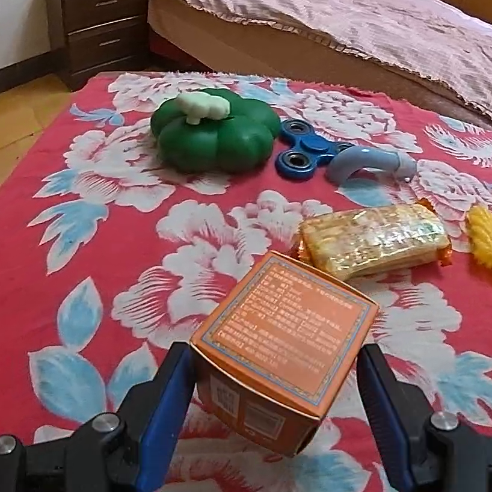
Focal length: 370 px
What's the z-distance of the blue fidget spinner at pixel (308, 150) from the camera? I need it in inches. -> 10.5 inches.
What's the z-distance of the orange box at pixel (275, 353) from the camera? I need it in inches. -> 4.1 inches.
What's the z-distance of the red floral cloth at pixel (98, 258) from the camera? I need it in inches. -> 7.3 inches.
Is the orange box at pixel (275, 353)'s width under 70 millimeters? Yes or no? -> Yes.
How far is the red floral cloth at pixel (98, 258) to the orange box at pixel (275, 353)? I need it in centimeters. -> 13.0 centimeters.
